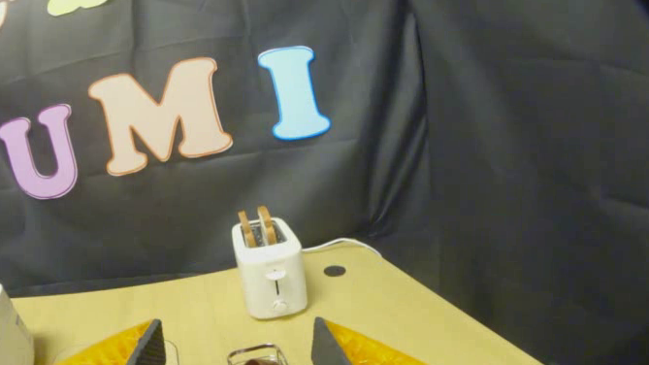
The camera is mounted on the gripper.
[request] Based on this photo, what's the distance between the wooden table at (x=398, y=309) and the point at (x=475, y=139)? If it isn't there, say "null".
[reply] approximately 0.665 m
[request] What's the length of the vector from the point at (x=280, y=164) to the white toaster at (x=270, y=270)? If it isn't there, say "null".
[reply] approximately 0.433 m
